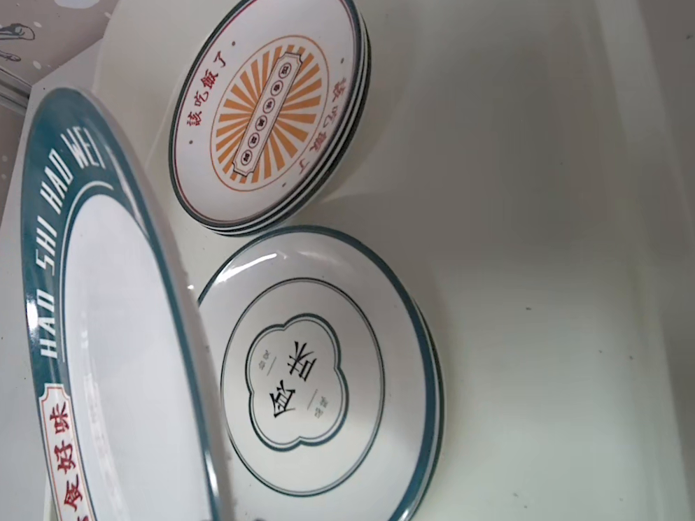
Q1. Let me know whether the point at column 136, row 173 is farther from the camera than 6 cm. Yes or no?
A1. yes

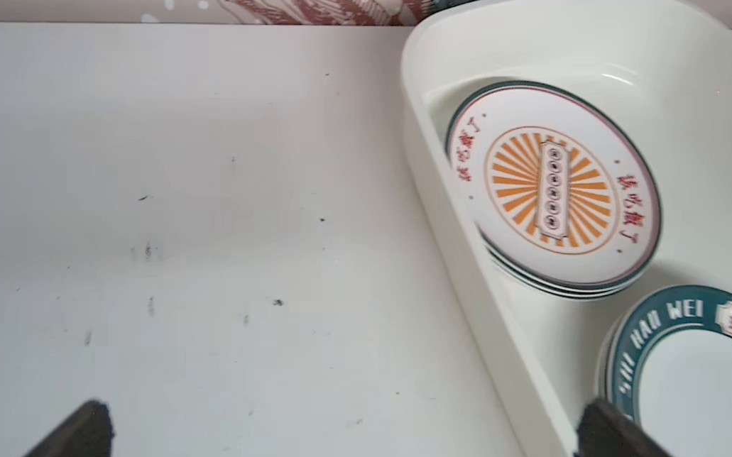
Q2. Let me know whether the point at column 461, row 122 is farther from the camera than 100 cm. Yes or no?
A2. no

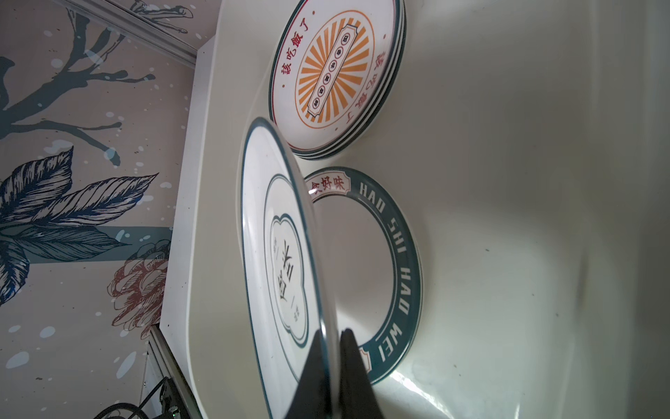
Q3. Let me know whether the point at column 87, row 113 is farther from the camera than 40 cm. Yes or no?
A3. yes

